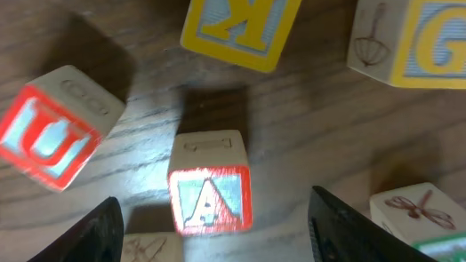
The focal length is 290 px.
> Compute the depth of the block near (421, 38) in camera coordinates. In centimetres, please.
About 8.6 cm.
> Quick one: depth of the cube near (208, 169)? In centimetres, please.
Around 10.1 cm.
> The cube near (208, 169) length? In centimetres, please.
About 4.1 cm, I think.
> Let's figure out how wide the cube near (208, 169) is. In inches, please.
The cube near (208, 169): about 1.1 in.
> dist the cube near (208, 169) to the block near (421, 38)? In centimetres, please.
About 7.8 cm, straight-line.
